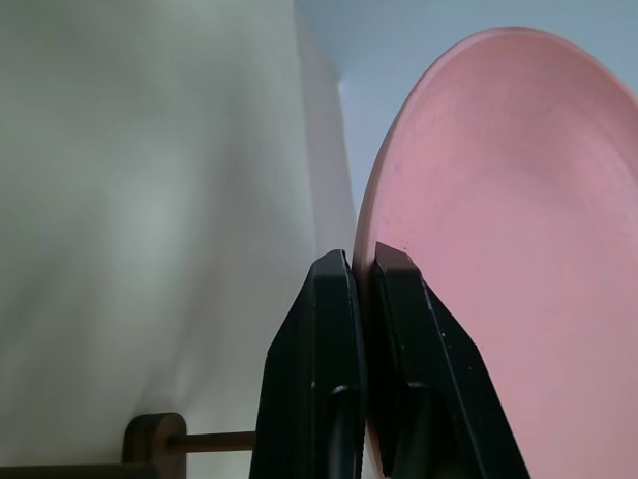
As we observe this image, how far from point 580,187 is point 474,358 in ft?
0.466

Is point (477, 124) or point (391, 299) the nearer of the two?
point (391, 299)

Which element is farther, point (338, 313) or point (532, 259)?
point (532, 259)

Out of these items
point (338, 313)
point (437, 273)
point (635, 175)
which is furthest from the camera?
point (635, 175)

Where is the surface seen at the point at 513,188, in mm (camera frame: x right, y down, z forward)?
(73, -19, 154)

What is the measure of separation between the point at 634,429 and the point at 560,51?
0.139 m

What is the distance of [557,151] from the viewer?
0.165m

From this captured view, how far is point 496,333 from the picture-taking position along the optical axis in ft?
0.436

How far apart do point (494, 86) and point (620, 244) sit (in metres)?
0.097

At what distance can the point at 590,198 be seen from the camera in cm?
17.4

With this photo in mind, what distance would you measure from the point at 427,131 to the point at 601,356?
11.4 cm

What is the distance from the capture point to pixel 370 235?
85 millimetres

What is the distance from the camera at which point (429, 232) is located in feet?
0.407

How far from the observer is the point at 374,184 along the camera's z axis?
3.53 inches

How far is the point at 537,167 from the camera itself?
161mm

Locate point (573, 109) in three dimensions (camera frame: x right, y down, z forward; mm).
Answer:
(102, -52, 163)

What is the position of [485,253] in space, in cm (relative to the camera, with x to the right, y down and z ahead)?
(5.6, 0.5, 13.9)

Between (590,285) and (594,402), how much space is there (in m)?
0.046

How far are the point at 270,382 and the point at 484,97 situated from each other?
120 mm

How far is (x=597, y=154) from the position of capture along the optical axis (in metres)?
0.172

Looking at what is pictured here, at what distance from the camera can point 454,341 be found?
2.65 inches

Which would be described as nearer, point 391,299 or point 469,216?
point 391,299

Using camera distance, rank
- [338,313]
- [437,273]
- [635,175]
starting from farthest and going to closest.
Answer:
[635,175]
[437,273]
[338,313]
